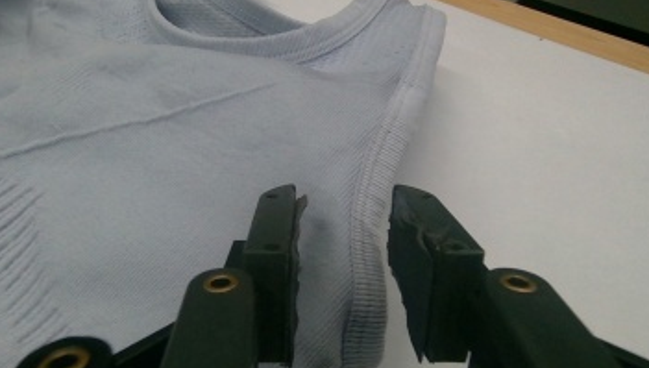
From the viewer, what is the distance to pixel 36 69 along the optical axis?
0.520 ft

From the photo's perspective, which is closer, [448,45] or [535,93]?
[535,93]

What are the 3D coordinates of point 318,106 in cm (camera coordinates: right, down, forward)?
(-0.2, -2.5, 13.1)

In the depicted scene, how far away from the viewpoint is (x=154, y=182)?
12.8 centimetres

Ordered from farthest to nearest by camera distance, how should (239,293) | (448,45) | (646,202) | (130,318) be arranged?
(448,45) → (646,202) → (130,318) → (239,293)

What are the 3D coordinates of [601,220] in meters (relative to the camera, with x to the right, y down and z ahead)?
(0.126, 0.017, 0.187)

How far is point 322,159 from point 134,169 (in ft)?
0.22

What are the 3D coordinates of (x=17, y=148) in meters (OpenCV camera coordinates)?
(-0.105, -0.012, 0.133)

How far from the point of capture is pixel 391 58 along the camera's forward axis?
174mm

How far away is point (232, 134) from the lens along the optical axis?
0.12 meters

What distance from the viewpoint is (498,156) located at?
20.9 centimetres

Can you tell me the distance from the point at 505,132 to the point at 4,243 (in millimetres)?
227

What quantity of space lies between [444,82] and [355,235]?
0.619ft

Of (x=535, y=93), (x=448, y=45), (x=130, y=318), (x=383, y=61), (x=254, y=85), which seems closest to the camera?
(x=130, y=318)

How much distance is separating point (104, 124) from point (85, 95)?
17mm

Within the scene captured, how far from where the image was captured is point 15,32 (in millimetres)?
195

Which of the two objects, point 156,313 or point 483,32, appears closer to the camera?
point 156,313

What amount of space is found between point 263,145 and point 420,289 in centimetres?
6.1

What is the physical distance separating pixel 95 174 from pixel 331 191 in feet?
0.28

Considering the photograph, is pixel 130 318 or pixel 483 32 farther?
pixel 483 32

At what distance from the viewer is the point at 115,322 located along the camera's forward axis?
0.09m

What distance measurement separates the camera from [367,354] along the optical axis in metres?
0.09

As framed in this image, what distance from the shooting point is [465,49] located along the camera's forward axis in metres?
0.28
